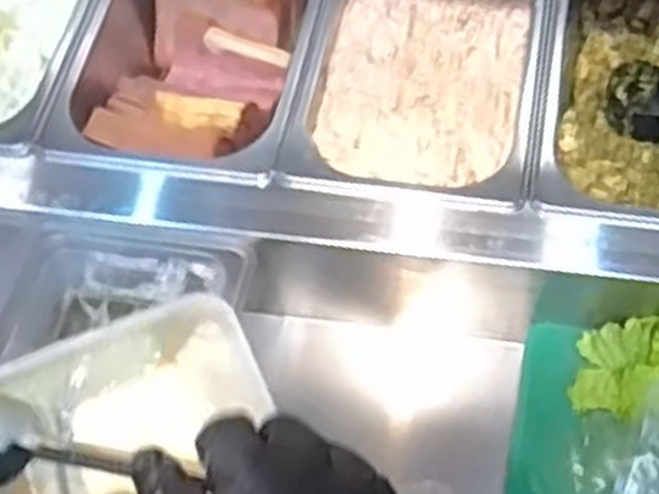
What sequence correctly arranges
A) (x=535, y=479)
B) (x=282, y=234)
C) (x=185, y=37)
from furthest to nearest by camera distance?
(x=185, y=37), (x=282, y=234), (x=535, y=479)

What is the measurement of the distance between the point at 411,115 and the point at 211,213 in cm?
15.7

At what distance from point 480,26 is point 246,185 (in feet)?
0.723

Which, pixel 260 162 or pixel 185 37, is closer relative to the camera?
pixel 260 162

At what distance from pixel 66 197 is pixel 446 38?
29.5 cm

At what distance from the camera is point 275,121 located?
72.1 cm

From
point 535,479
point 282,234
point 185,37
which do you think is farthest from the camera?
point 185,37

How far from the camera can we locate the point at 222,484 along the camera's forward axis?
35.3 centimetres

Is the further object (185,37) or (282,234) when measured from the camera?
(185,37)

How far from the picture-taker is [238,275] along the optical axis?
2.213ft

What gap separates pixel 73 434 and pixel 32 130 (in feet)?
1.061

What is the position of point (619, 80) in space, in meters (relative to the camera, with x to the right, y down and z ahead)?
(0.226, -0.131, 0.748)

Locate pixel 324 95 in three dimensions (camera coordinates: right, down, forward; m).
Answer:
(-0.002, -0.112, 0.735)

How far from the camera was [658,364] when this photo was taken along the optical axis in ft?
2.117

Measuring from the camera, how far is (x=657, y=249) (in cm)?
66.1

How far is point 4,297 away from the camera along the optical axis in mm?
679

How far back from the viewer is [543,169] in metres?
0.678

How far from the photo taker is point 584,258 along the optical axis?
67.1 centimetres

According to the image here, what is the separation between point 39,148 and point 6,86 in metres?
0.153

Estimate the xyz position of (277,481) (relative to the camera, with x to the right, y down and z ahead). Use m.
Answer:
(-0.016, 0.078, 0.341)

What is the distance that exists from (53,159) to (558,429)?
0.394 metres

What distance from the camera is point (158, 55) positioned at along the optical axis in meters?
0.842
